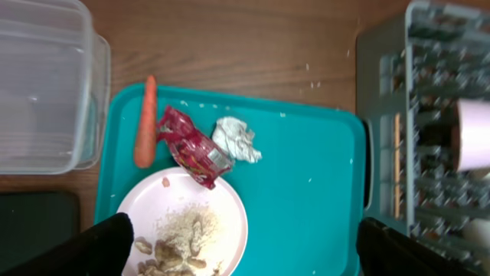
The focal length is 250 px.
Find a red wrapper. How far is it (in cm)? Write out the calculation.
Position in the image: (197, 154)
Edges: (162, 119), (219, 176)
Apparent size = √((219 - 162)² + (176 - 119)²) = 81 px
Physical size ≈ 11.5 cm
Depth = focal length × physical size / apparent size = 250 × 11.5 / 81 = 35.5 cm
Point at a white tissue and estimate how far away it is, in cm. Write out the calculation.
Position in the image: (232, 137)
Edges: (217, 121), (259, 159)
Apparent size = √((259 - 217)² + (159 - 121)²) = 57 px
Physical size ≈ 8.1 cm
Depth = focal length × physical size / apparent size = 250 × 8.1 / 57 = 35.5 cm
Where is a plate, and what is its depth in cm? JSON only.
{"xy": [154, 200], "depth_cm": 35.5}
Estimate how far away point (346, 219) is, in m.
0.429
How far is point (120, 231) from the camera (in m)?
0.087
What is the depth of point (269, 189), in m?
0.401
